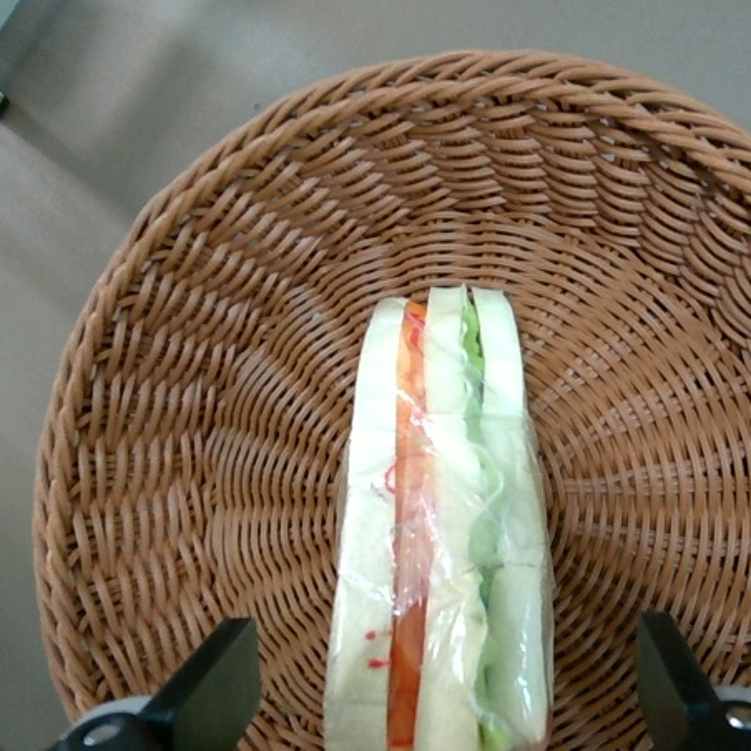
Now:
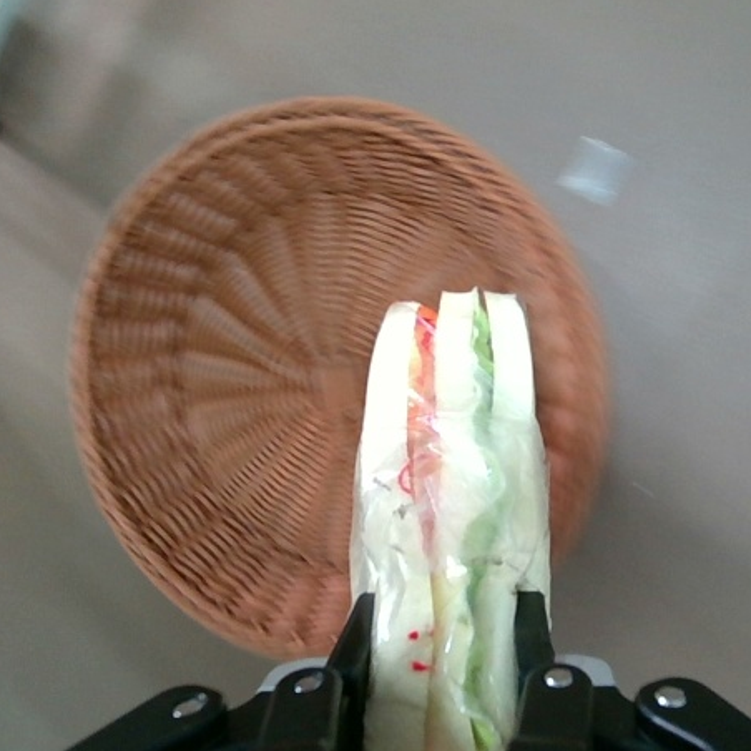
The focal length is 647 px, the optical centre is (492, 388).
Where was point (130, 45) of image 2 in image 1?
[196, 9]
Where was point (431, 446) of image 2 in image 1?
moved
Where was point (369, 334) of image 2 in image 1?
hidden
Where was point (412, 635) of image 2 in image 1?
moved
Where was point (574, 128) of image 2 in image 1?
out of view
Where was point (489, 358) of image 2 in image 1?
moved
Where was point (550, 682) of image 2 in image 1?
on the gripper
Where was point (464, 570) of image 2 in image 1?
moved
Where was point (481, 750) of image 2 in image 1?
moved
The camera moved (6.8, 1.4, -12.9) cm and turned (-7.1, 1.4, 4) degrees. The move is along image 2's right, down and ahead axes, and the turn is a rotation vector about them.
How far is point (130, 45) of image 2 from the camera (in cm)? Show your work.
Match in image 1: (196, 9)
Lens distortion: small
Without the rotation = (196, 9) rotated by (7.1, -1.4, -4) degrees = (119, -88)
Parallax in y = -88 - 45 = -133 px
Pixels from centre = -88 - 388 = -476 px
Depth = (focal length * move down - pixels from centre * move ahead) / parallax = (647 * 1.4 - (-476) * (-12.9)) / (-133) = (905.8 - 6140.4) / (-133) = -5234.6 / (-133) = 39.4 cm
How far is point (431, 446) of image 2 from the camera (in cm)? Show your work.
Match in image 1: it moved, so can't triangulate
Depth ≈ 17.2 cm
